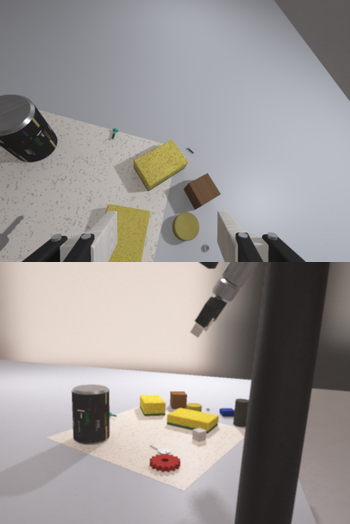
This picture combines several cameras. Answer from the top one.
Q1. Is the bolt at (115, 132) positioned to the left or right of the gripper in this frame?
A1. left

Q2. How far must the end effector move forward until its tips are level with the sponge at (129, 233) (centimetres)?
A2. about 17 centimetres

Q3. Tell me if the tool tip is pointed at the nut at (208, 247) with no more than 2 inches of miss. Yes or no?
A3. no

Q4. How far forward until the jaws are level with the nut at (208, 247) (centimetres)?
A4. about 19 centimetres

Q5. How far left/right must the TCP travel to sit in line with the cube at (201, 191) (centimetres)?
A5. right: 5 centimetres

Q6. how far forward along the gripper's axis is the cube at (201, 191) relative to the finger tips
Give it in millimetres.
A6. about 204 millimetres

